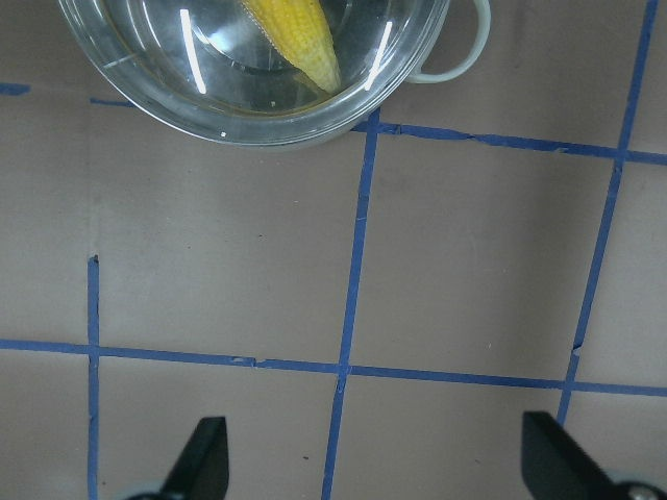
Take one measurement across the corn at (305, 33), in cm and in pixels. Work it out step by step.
Real span ~ 4.0 cm
Opposite edges: (280, 52), (325, 19)
Span in the image = sqrt((325 - 280)**2 + (52 - 19)**2) = 56 px
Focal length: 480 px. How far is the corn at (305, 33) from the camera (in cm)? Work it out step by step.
Depth = focal length * real span / span in the image = 480 * 4.0 / 56 = 34.3 cm
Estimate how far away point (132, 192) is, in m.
0.438
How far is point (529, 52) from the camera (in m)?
0.428
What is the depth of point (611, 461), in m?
0.525
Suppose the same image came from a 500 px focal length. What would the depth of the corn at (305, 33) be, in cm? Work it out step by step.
Depth = focal length * real span / span in the image = 500 * 4.0 / 56 = 35.7 cm
